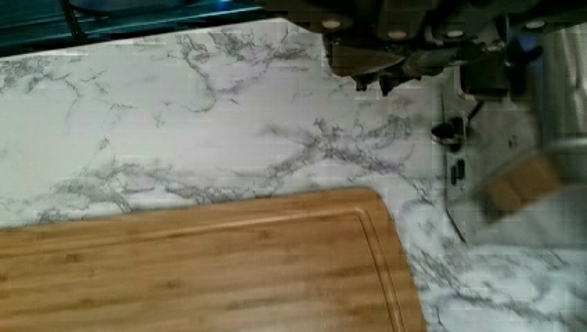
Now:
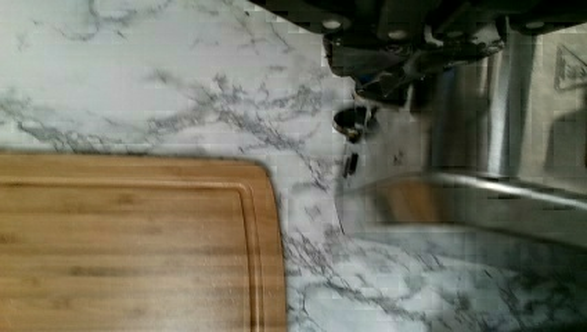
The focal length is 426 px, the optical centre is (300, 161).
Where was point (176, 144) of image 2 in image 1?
[294, 184]
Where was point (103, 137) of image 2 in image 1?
[234, 187]
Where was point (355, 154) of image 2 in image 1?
[460, 160]
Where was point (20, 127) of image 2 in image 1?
[166, 190]
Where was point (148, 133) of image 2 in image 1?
[270, 178]
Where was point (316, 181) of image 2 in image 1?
[423, 198]
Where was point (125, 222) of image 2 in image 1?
[266, 255]
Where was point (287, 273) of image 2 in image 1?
[416, 288]
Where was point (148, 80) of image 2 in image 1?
[262, 134]
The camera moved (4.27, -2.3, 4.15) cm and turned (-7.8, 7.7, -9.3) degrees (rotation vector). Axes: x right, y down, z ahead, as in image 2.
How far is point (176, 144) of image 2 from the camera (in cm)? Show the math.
Match in image 1: (294, 184)
Lens distortion: small
Corrected for the turn = (294, 184) rotated by (7.8, -7.7, 9.3) degrees = (237, 120)
Disparity in x = 237 − 176 = 61 px
Pixels from centre = 237 − 300 = -63 px
Depth = (focal length × move right − pixels from centre × move ahead) / disparity = (426 × 4.27 − (-63) × 4.15) / 61 = (1819.02 − (-261.45)) / 61 = 2080.47 / 61 = 34.1 cm
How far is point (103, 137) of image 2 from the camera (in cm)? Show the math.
Match in image 1: (234, 187)
Lens distortion: small
Corrected for the turn = (234, 187) rotated by (7.8, -7.7, 9.3) degrees = (175, 113)
Disparity in x = 175 − 103 = 72 px
Pixels from centre = 175 − 300 = -125 px
Depth = (focal length × move right − pixels from centre × move ahead) / disparity = (426 × 4.27 − (-125) × 4.15) / 72 = (1819.02 − (-518.75)) / 72 = 2337.77 / 72 = 32.5 cm
